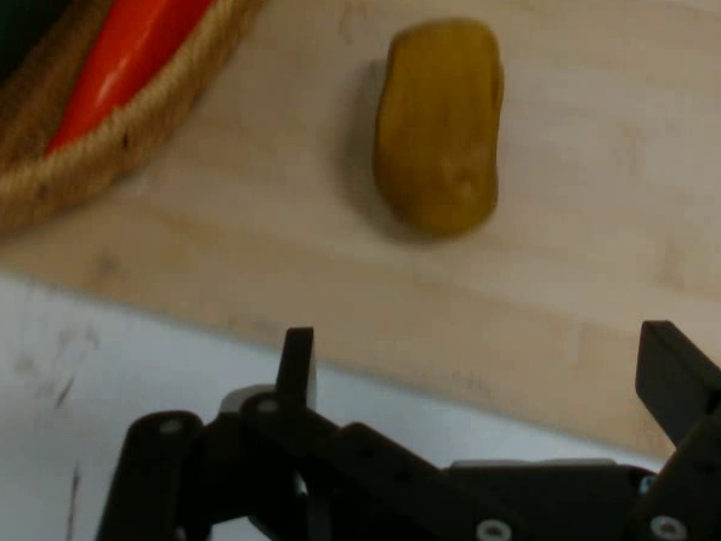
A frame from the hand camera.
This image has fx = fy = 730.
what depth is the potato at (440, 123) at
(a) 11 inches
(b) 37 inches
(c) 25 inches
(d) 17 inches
a
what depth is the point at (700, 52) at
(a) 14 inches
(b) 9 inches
a
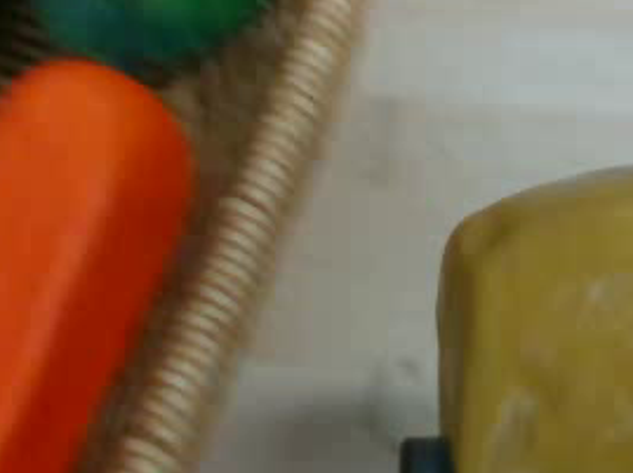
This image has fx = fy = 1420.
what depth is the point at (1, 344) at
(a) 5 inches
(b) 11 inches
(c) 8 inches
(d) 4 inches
b
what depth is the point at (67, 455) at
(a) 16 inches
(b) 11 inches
b
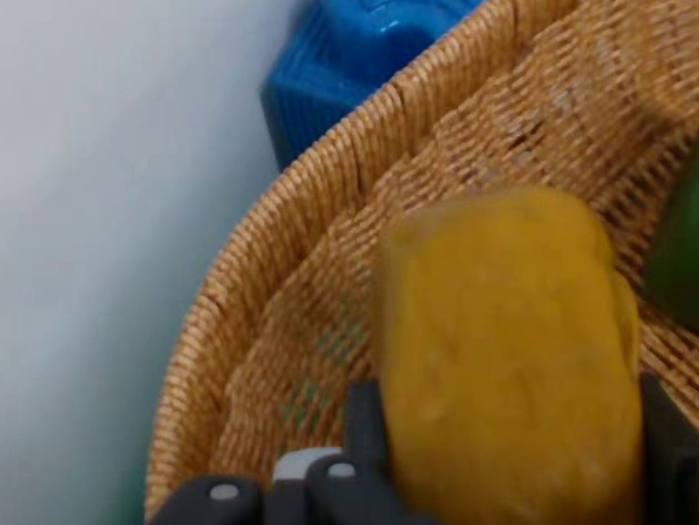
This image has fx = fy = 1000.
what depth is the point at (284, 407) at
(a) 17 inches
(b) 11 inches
b
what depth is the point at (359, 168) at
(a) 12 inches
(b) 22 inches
a
